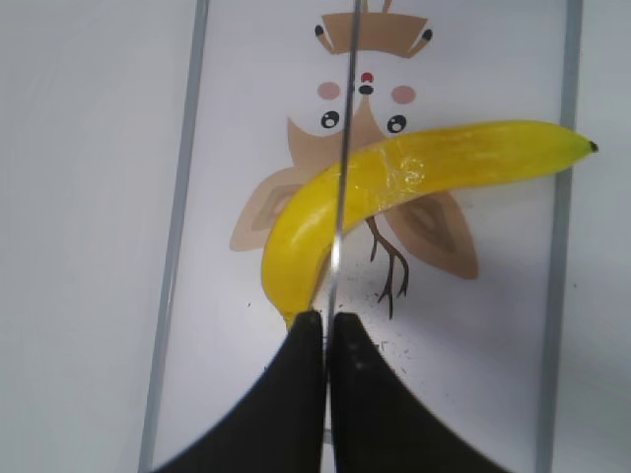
Distance from camera to the point at (222, 409): does it exceed 20 centimetres?
Yes.
Estimate the camera's range to the point at (129, 272). (Unit: cm) Roughly is fine. Say it as you would aloud.
Thirty centimetres.
Under 20 centimetres from the camera, the point at (162, 426)?
No.
Need depth of the point at (374, 174) from the camera. (Unit: cm) Roughly is fine. Say it as you would aloud.
Twenty-four centimetres.
Straight-line distance, the point at (67, 263) to the point at (461, 101) (cm)? Roughly is fine. Say it as you would aloud.
Twenty-six centimetres.
The point at (23, 198) vs the point at (461, 101): how much deeper into the scene is the first (cm)? Roughly is fine. Say it as you would aloud.
Four centimetres.
